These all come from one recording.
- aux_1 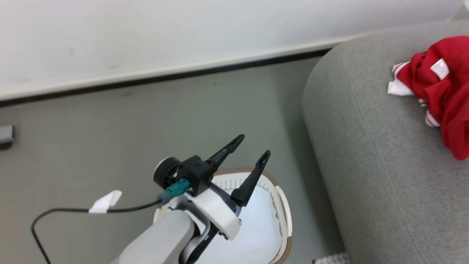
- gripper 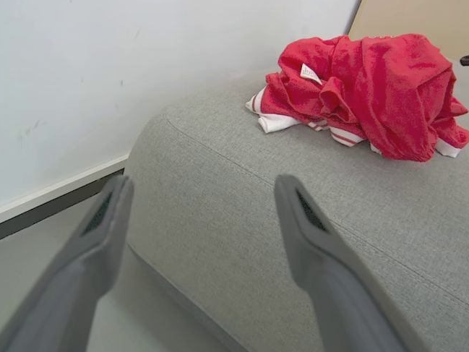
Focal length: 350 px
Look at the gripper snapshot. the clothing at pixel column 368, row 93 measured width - 13.2 centimetres
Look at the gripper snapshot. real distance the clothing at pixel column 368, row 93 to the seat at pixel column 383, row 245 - 16.6 centimetres
